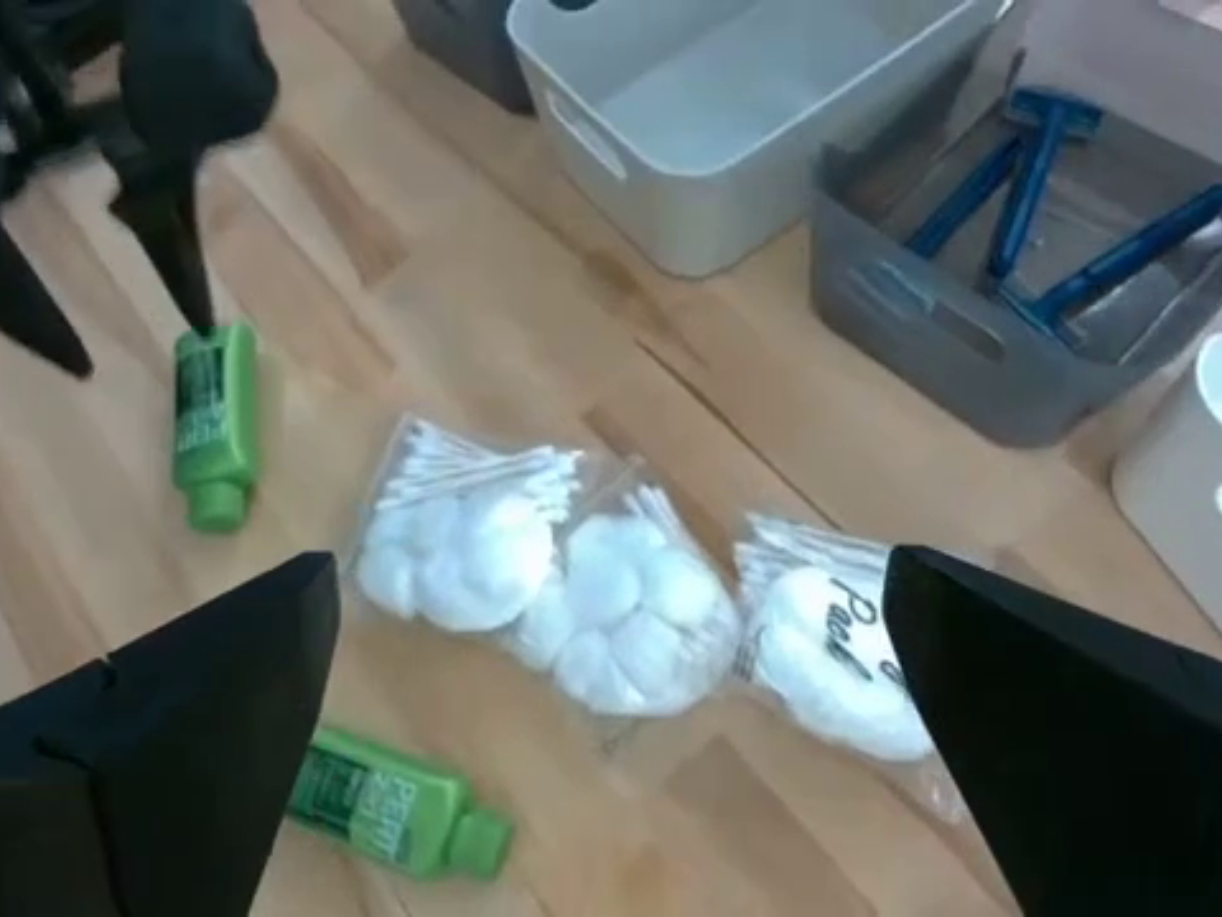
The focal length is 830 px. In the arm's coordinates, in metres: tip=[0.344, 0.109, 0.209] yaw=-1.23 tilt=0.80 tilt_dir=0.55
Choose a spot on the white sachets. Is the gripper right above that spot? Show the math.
White sachets: at (584, 574)
Spot straight below the gripper: (707, 744)
Error right in the image ≈ -0.042 m
Error up in the image ≈ 0.062 m
Image right, in the arm's axes = (cos(yaw), sin(yaw)) = (cos(-1.23), sin(-1.23)) = (0.334, -0.942)
Image up, in the arm's axes = (-sin(yaw), cos(yaw)) = (0.942, 0.334)
Move = error right · image right + error up · image up = -0.042 · (0.334, -0.942) + 0.062 · (0.942, 0.334) = (0.044, 0.060) m
New position = tip + move = (0.344, 0.109) + (0.044, 0.060) = (0.388, 0.169) m
Distance to move = √(0.044² + 0.060²) = 0.074 m
Lined up (within 0.02 m)? 0.074 ≥ 0.02, so no
